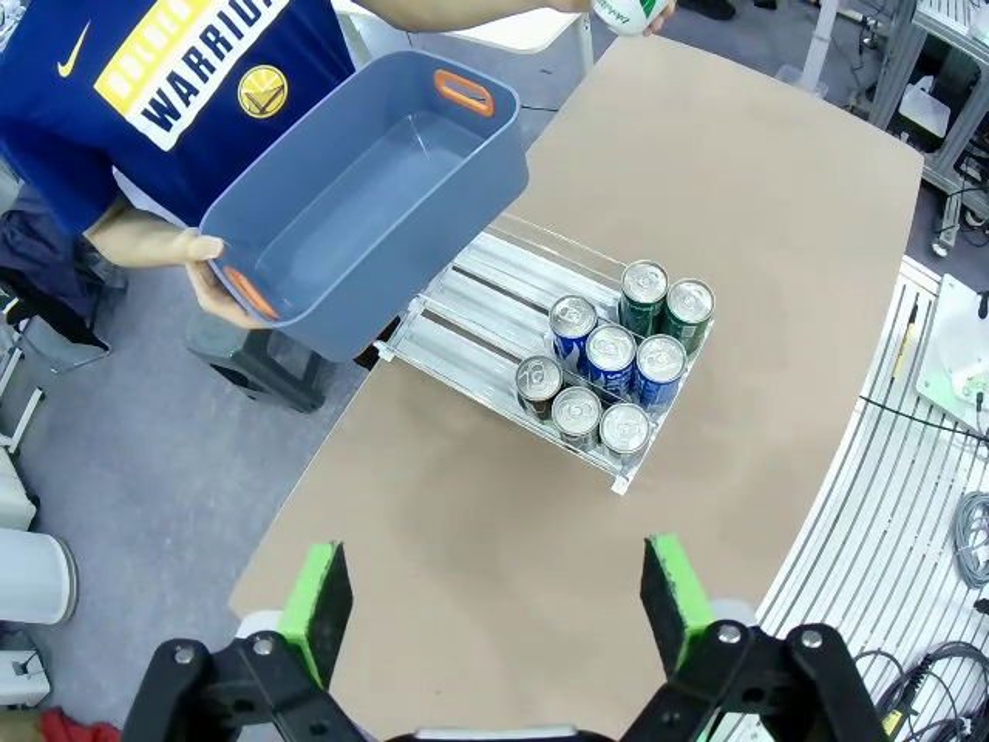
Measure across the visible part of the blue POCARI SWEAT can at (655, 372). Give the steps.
Actual size ≈ 4.7 cm
Endpoints: (637, 371), (682, 375)
Size in the image = sqrt((682 - 637)^2 + (375 - 371)^2) = 45 px
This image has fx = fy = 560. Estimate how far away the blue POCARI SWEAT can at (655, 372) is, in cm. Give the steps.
Depth = focal length * actual size / size in the image = 560 * 4.7 / 45 = 58.5 cm
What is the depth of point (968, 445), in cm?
67.2
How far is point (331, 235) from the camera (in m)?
0.556
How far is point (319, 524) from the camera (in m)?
0.714
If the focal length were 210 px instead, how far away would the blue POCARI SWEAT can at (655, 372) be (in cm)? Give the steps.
Depth = focal length * actual size / size in the image = 210 * 4.7 / 45 = 21.9 cm
